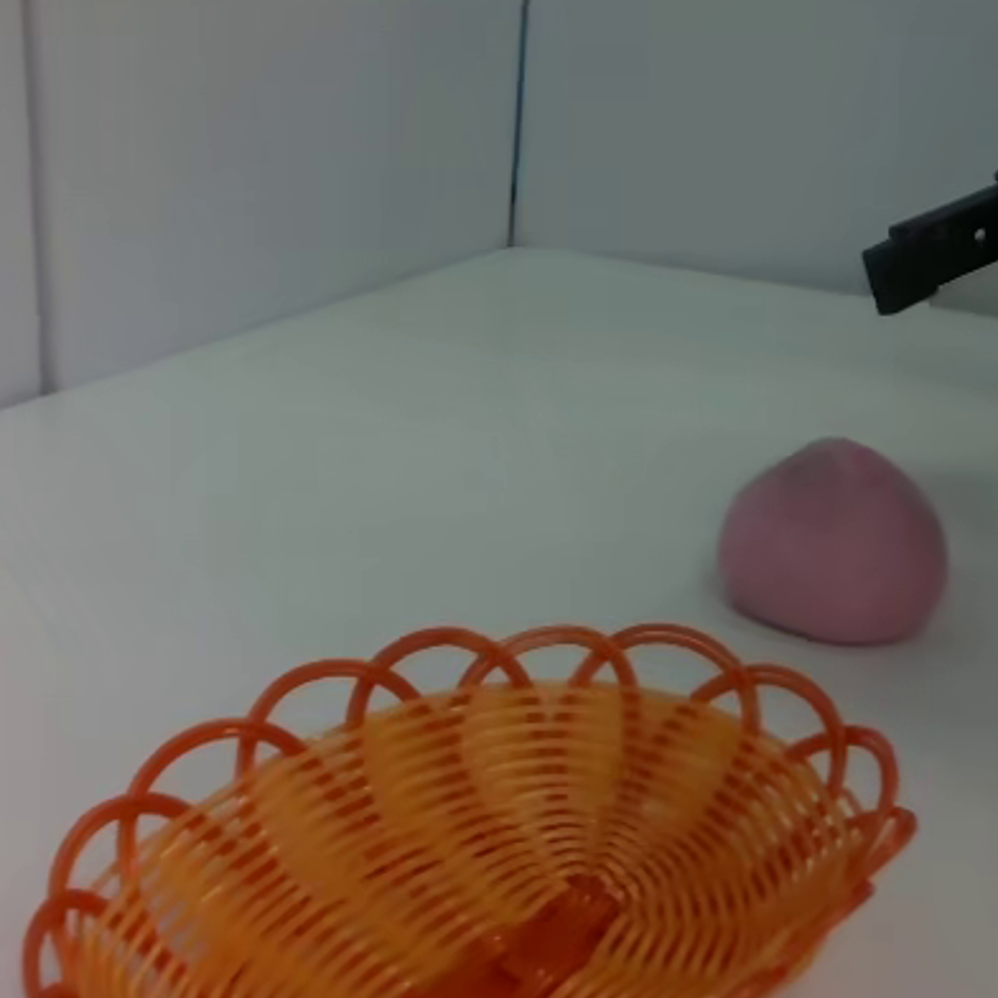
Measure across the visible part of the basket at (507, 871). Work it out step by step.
Physical span ≈ 13.8 cm
Edges: (64, 843), (902, 843)
Span in pixels = 902 − 64 = 838 px
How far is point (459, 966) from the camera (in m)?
0.28
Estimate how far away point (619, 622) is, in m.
0.43
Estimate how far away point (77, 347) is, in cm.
60.4
